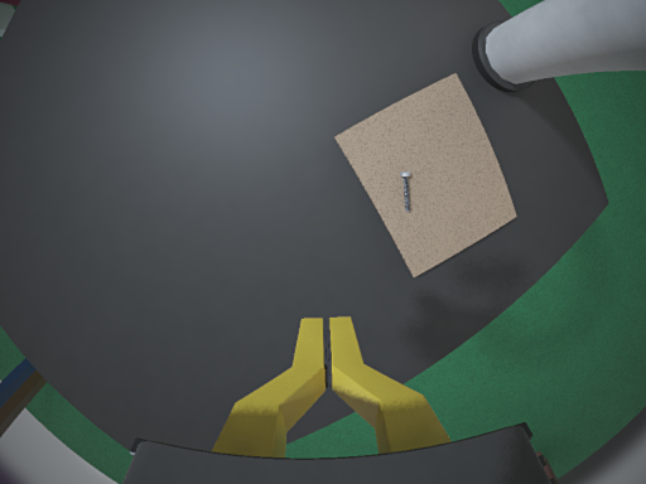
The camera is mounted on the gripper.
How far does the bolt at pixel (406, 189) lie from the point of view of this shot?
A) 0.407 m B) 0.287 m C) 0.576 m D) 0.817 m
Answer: B
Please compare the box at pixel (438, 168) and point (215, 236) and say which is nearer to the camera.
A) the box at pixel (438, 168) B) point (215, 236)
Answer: A
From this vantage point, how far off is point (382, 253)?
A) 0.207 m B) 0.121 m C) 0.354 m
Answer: C
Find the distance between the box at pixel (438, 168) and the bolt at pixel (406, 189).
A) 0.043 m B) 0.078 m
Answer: A
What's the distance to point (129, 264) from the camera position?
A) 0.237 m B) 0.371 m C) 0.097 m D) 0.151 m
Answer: B
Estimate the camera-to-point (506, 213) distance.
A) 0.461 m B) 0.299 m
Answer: B
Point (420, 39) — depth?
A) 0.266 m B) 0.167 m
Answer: A
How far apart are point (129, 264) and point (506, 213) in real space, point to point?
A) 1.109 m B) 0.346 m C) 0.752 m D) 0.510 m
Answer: D
